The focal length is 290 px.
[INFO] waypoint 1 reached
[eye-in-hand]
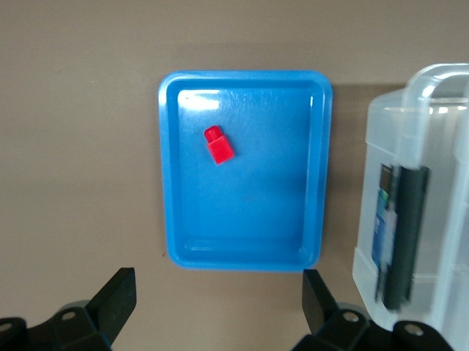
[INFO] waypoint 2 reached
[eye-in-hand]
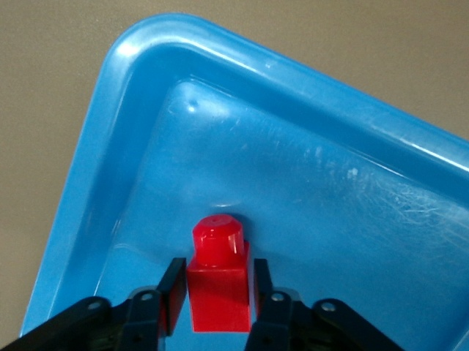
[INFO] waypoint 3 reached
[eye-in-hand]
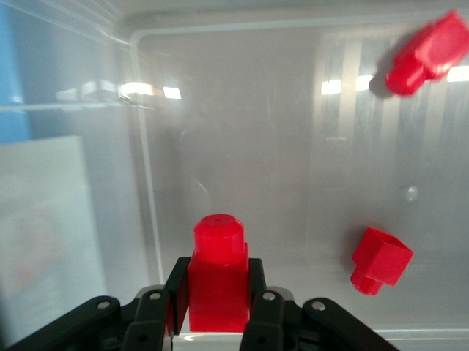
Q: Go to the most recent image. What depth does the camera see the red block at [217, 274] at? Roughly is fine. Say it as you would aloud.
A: Fourteen centimetres.
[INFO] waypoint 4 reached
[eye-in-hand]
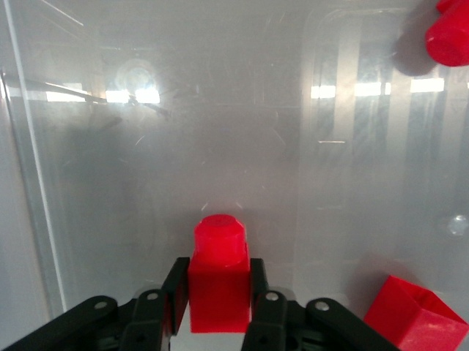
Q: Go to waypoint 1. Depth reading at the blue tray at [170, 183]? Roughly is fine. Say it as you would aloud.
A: Forty-seven centimetres.
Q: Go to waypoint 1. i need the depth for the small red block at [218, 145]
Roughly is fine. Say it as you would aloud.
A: Forty-five centimetres.
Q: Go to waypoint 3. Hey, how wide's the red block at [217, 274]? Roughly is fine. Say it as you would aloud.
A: Three centimetres.
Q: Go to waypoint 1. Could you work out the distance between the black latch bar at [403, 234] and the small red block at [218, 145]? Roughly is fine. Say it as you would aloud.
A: Twenty-eight centimetres.
